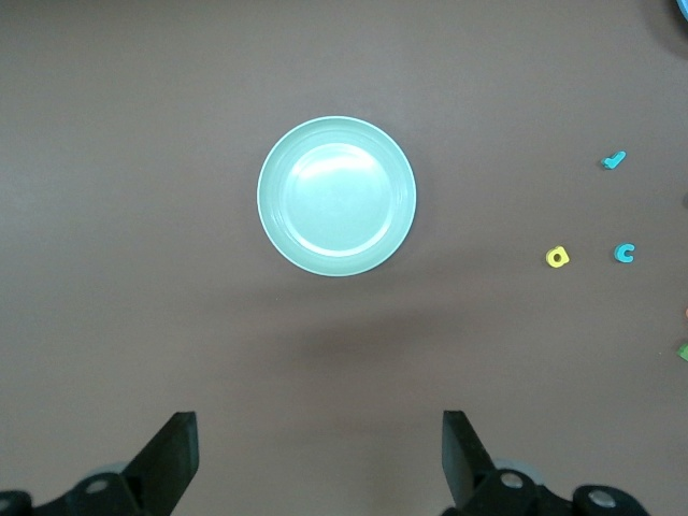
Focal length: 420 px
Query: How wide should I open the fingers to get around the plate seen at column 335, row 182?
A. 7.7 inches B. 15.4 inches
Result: A.
